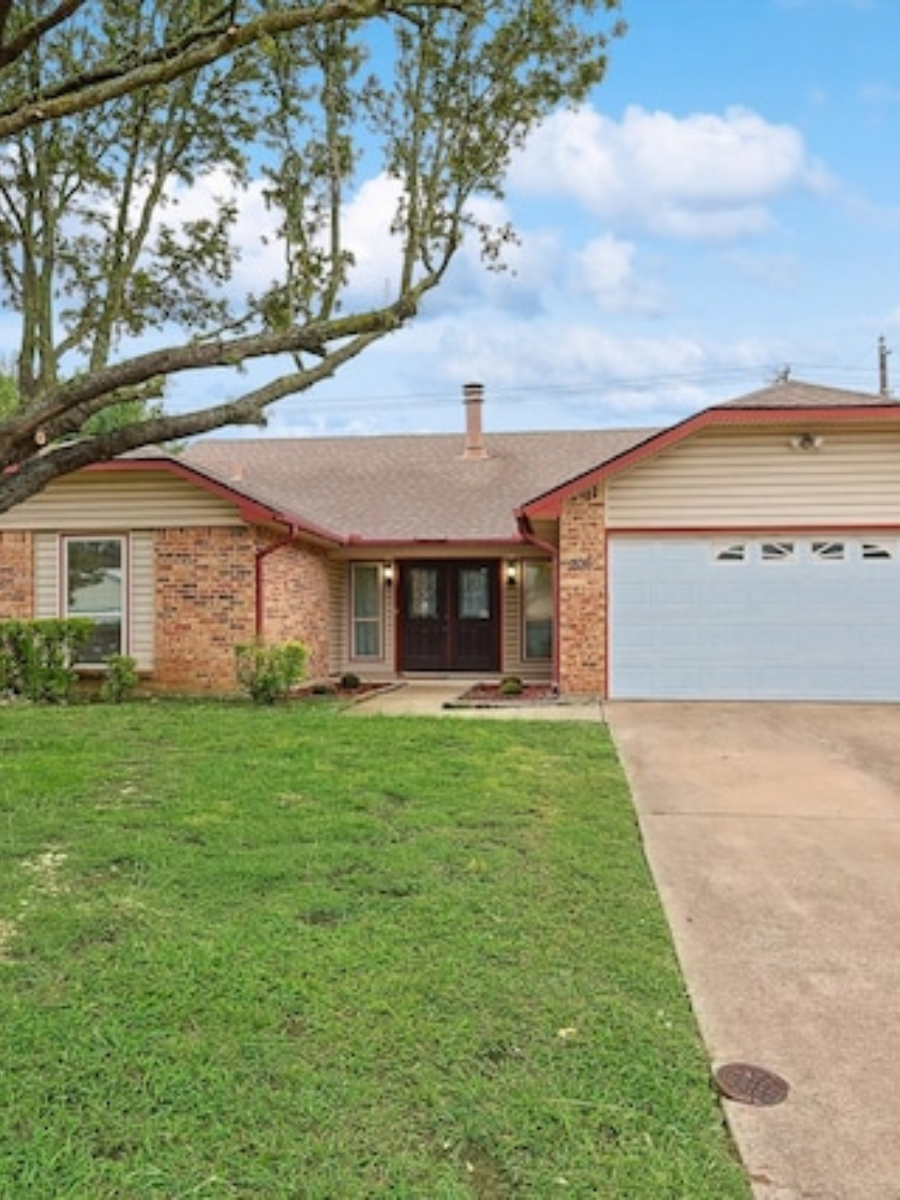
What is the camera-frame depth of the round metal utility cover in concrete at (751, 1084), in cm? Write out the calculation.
Edge pixels: (712, 1076), (789, 1093)
True size parallel to the image plane ≈ 22.5 cm
Apparent size = sqrt((789 - 712)^2 + (1093 - 1076)^2) = 79 px
Focal length ≈ 940 px
Depth = focal length * true size / apparent size = 940 * 22.5 / 79 = 267.7 cm
